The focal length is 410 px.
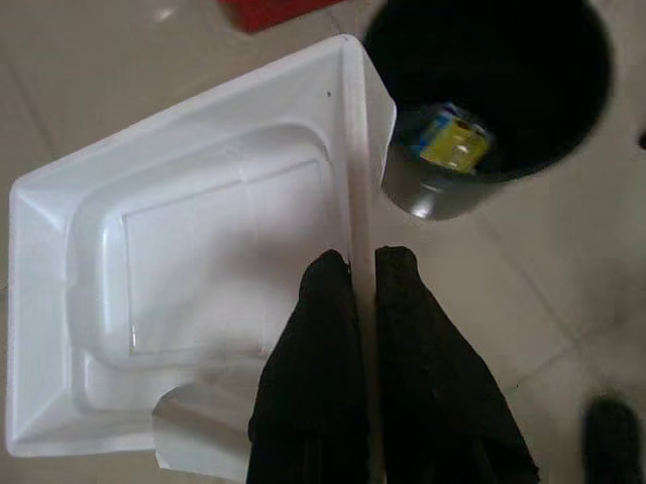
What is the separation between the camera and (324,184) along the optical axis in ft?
0.495

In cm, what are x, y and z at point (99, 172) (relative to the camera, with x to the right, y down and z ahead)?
(-10.1, -3.0, 17.9)

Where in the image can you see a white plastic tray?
(192, 261)

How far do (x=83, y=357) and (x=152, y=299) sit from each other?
0.156 ft

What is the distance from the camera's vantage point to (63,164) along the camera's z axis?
0.588 feet

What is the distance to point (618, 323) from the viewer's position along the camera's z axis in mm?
603

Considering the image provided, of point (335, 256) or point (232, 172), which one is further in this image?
point (232, 172)

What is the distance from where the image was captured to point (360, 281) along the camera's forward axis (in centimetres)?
7.9

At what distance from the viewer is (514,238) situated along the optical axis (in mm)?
640

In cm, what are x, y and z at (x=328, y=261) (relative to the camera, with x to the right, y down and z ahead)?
(0.0, 0.4, 8.5)

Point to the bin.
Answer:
(495, 91)

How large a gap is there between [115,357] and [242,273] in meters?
0.086

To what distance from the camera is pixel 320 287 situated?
0.247 feet

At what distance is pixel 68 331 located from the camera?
197mm

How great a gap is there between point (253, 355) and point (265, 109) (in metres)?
0.090

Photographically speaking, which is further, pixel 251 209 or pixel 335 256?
pixel 251 209

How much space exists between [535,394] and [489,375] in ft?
2.113

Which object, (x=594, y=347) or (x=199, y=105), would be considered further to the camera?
(x=594, y=347)

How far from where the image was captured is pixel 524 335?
0.613m
